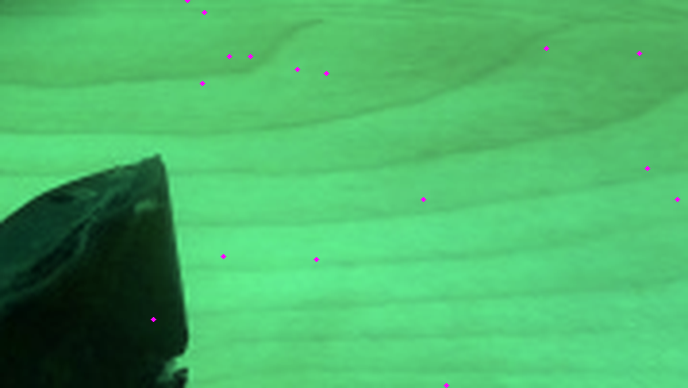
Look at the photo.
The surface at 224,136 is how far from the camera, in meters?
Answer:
0.17 metres.
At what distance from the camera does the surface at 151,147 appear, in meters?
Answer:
0.18 metres.
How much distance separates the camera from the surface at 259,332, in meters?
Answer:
0.15 metres.
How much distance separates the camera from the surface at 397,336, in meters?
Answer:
0.14 metres.
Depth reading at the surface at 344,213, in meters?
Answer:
0.16 metres.
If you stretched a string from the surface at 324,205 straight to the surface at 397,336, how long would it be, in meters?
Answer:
0.03 metres.
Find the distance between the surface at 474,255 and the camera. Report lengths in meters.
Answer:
0.14 metres.
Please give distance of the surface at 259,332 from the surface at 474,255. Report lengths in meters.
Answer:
0.04 metres.
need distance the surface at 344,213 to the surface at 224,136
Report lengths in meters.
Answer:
0.03 metres.
